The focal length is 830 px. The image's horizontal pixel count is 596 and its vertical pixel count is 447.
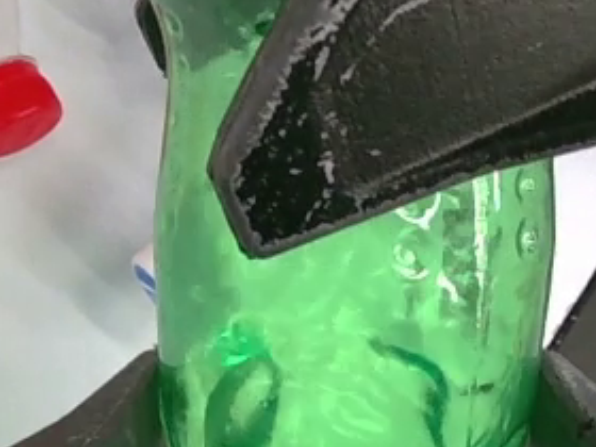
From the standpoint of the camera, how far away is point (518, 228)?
0.116 metres

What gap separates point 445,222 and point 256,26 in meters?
0.035

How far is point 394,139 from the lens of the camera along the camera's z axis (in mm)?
92

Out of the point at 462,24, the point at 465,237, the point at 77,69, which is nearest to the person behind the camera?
the point at 462,24

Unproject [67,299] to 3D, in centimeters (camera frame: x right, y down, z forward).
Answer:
(-8.0, 2.7, 29.8)

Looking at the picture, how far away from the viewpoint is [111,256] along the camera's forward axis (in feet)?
1.007

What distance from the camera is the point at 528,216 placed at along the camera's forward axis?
0.386 ft

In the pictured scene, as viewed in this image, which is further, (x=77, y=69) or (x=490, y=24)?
(x=77, y=69)

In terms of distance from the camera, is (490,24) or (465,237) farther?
(465,237)

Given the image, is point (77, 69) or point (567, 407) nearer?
point (567, 407)

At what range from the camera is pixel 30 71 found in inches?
10.79

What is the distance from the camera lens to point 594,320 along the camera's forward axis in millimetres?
362

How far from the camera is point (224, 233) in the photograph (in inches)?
4.57

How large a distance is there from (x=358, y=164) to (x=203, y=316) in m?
0.042

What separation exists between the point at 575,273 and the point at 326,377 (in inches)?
11.00

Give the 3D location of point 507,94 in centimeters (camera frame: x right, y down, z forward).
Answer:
(2.4, -1.5, 9.4)

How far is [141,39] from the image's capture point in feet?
1.094

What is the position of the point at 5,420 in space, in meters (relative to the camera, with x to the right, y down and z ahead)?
(-0.097, 0.066, 0.281)

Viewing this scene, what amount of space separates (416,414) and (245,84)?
5.4 cm

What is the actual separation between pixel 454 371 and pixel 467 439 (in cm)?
1.2

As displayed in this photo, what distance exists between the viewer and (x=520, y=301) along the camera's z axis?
11.9 centimetres

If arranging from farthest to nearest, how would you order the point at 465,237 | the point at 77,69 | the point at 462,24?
1. the point at 77,69
2. the point at 465,237
3. the point at 462,24
